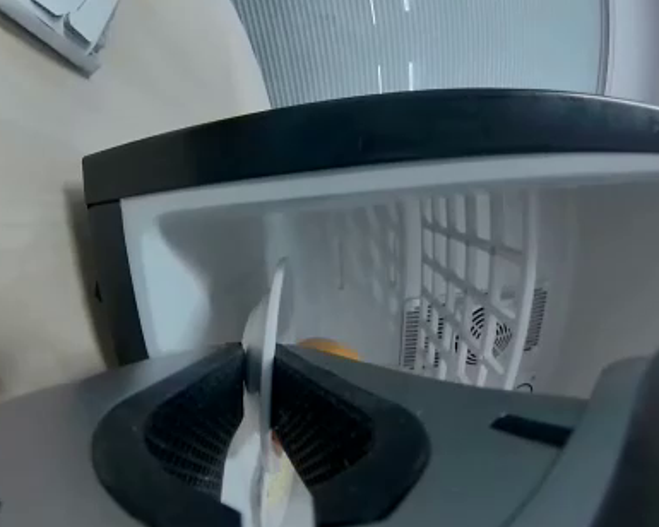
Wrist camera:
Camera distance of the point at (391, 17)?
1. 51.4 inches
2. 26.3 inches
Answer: 2.
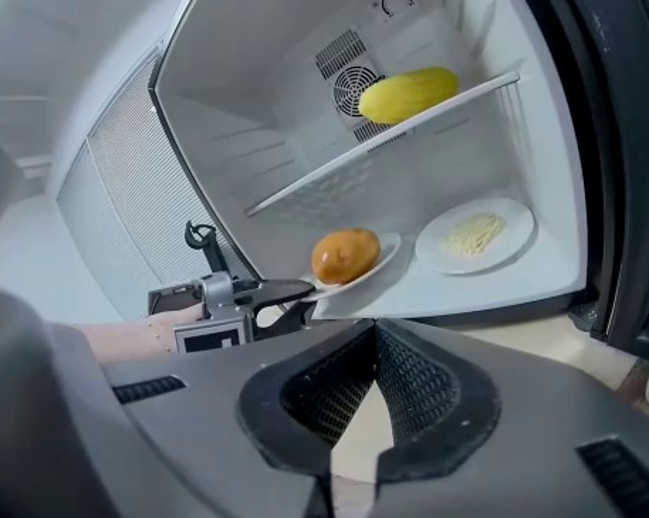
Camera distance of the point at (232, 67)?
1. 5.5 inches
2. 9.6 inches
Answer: 2.
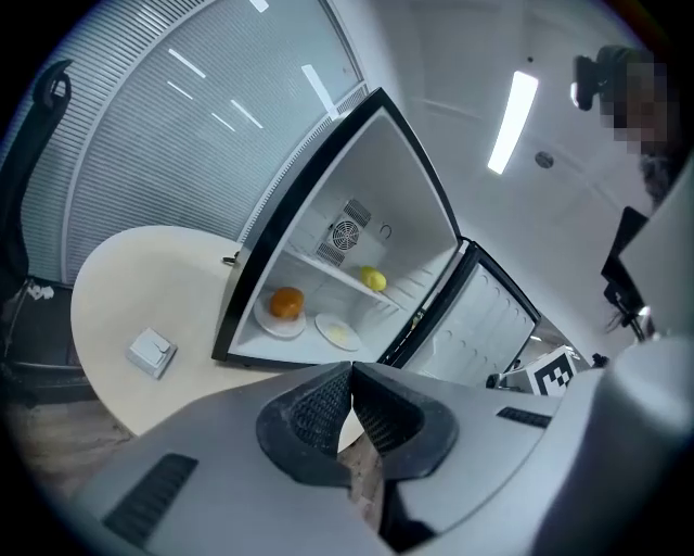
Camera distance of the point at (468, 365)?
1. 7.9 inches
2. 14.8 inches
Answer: 2.
